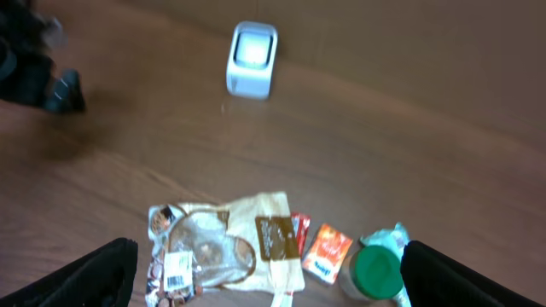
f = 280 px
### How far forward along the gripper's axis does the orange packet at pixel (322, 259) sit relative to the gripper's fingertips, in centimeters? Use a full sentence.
Ignoring sideways offset, the orange packet at pixel (322, 259) is ahead of the fingertips along the gripper's pointing direction by 23.8cm.

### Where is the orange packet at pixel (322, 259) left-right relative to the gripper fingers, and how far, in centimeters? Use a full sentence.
The off-center distance of the orange packet at pixel (322, 259) from the gripper centerline is 7.7cm right.

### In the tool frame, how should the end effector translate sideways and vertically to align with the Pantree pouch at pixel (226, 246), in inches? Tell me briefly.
It's 2.7in left and 9.2in down.

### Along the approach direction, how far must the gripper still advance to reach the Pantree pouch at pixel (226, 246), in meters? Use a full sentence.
To be level with the Pantree pouch at pixel (226, 246), the gripper must still advance 0.250m.

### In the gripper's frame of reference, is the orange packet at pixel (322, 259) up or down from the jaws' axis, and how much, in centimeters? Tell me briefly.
Go 24.6cm down.

